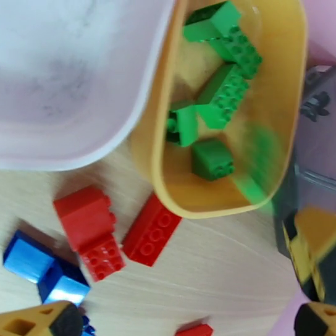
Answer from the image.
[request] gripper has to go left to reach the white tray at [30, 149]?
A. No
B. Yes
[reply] B.
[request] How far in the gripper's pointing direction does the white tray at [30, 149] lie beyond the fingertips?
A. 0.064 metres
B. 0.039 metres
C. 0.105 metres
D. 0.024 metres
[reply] A.
